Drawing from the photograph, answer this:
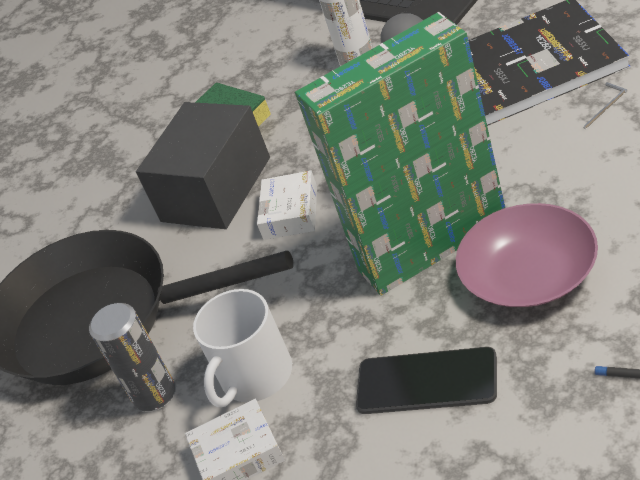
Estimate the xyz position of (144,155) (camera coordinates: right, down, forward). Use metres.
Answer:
(-0.251, -0.121, 1.692)

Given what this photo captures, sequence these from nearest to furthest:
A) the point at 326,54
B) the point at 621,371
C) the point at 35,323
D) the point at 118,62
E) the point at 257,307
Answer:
the point at 621,371, the point at 257,307, the point at 35,323, the point at 326,54, the point at 118,62

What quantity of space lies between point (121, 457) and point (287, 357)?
0.699 ft

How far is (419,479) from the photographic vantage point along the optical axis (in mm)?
1181

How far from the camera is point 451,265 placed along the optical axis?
1.377m

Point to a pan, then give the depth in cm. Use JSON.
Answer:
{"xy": [83, 285], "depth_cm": 152.1}

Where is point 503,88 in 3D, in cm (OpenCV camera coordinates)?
(24.1, -19.9, 155.2)

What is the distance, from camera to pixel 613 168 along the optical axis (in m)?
1.419

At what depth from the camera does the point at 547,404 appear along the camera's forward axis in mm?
1203

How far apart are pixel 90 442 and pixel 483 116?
570 mm

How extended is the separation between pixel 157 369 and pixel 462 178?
0.402 meters

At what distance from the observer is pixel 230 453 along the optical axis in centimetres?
123.1

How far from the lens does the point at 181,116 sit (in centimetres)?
157.2

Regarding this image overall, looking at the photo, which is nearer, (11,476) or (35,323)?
(11,476)

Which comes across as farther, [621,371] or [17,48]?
[17,48]

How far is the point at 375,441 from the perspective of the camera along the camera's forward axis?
1.228 meters

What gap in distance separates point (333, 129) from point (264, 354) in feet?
0.839

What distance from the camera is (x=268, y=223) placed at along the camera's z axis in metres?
1.474
